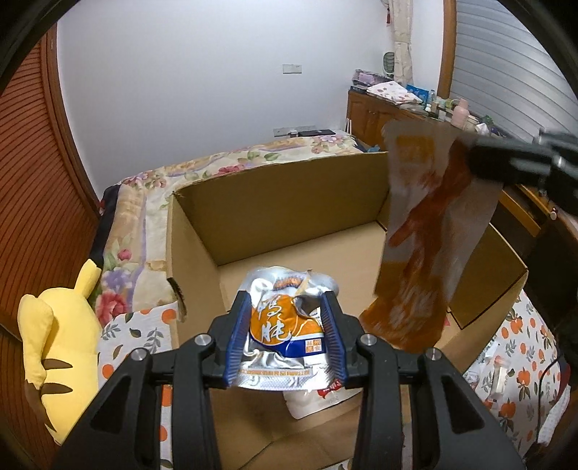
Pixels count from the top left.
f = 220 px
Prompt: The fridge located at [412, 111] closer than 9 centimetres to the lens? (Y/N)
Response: I can't tell, because I don't see any fridge.

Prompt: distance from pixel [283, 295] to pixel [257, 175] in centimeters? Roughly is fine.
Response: Somewhere around 14 centimetres.

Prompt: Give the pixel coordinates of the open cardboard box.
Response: [274, 202]

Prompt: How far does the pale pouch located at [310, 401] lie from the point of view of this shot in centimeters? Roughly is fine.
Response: Around 16 centimetres.

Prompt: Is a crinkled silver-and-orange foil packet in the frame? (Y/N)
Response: Y

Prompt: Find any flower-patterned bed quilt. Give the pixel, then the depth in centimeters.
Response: [133, 224], 63 centimetres

